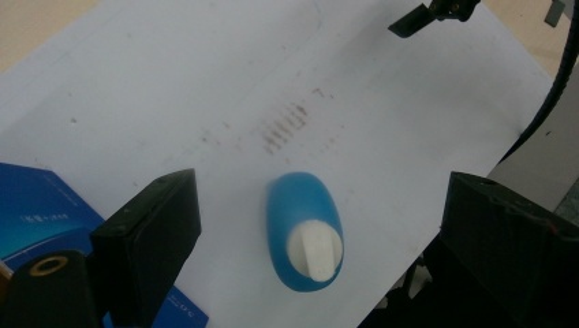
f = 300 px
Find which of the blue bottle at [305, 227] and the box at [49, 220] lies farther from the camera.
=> The box is deeper.
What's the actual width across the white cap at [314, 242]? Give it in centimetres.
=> My estimate is 3.3 cm.
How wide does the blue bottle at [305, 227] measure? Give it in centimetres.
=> 5.0 cm, roughly.
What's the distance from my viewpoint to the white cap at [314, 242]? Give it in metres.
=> The white cap at [314, 242] sits about 0.169 m away.
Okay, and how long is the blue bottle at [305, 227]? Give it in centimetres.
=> Roughly 8.2 cm at its longest.
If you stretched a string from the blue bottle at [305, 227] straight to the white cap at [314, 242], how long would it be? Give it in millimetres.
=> About 12 mm apart.
